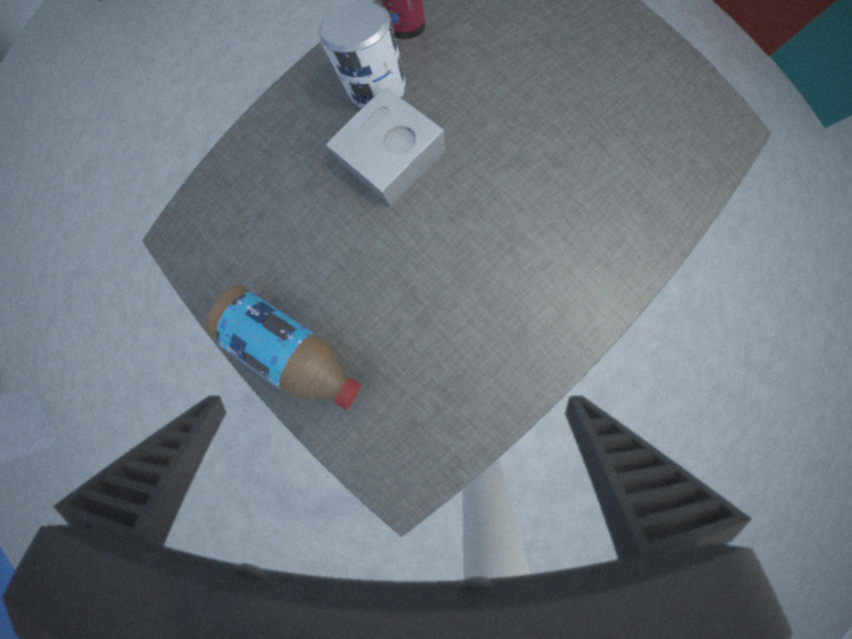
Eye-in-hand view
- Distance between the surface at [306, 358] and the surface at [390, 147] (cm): 21.4 cm
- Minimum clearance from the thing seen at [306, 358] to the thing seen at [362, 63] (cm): 23.3 cm
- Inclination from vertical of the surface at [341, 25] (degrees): 90°
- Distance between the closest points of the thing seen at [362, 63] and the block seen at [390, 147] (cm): 0.5 cm
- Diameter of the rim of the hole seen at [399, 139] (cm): 3.1 cm
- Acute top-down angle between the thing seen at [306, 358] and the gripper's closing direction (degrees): 31°
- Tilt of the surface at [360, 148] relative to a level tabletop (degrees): 0°
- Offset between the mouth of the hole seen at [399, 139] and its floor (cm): 0.8 cm
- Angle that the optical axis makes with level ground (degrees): 85°
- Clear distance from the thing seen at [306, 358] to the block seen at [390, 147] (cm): 14.9 cm
